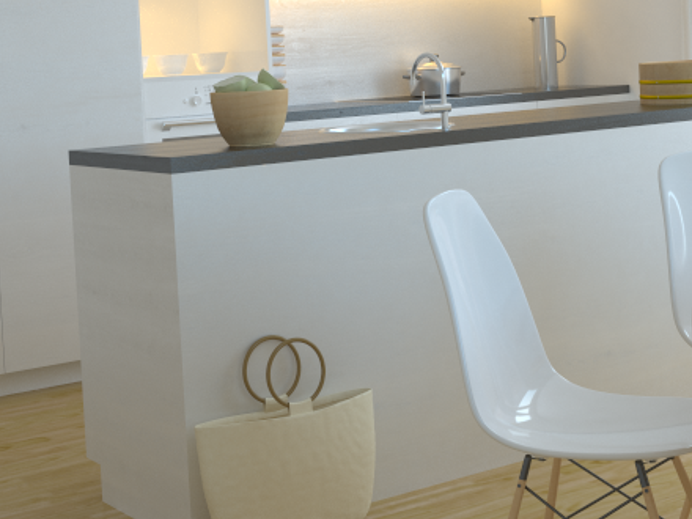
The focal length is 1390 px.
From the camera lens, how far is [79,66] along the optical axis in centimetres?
506

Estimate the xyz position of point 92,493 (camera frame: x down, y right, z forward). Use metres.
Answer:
(0.64, -0.70, 3.93)

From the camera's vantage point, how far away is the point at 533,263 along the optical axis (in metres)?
3.99

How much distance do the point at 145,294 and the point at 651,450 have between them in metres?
1.49

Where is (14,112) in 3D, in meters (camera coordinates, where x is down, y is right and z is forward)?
(-0.52, -1.18, 4.93)

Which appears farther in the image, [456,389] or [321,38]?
[321,38]

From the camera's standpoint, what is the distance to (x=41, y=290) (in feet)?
16.6

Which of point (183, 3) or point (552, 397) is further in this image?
point (183, 3)

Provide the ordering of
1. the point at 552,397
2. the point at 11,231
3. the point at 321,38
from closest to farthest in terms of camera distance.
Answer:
the point at 552,397
the point at 11,231
the point at 321,38

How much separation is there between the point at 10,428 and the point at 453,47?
313 cm

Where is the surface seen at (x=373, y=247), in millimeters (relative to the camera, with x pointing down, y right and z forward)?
(-33, 72, 3663)

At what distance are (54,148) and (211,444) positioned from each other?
2051mm

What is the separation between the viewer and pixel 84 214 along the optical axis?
375 centimetres

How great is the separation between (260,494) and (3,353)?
1.95m

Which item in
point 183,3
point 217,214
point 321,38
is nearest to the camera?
point 217,214

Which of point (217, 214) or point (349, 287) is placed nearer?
point (217, 214)

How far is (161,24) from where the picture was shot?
587 centimetres

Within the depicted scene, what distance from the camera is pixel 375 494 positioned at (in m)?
3.74

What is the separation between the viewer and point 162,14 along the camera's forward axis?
5869 millimetres

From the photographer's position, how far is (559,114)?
14.3 feet

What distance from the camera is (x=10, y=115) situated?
16.2 feet

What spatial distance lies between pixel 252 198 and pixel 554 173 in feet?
3.32

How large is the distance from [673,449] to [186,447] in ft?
4.50
